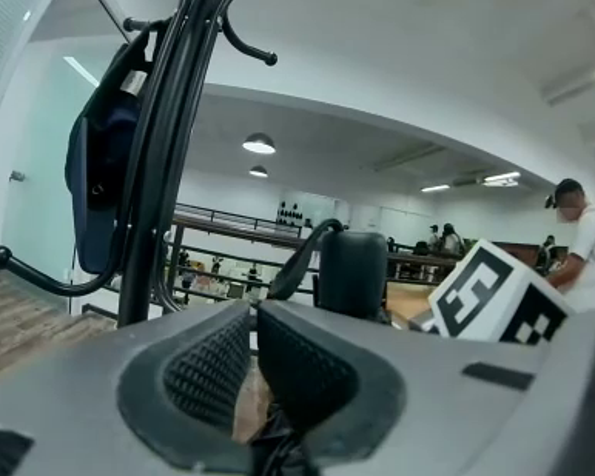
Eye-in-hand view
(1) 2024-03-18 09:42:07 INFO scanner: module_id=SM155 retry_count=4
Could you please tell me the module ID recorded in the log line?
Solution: The module ID in the log line is SM155.
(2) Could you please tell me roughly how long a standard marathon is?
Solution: About 42.2 kilometres
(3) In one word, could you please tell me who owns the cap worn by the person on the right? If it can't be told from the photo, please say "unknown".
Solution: Unknown
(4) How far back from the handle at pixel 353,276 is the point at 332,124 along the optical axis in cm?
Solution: 306 centimeters
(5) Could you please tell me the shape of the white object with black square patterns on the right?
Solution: A cube
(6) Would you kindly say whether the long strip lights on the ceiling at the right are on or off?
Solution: The strip lights are on.
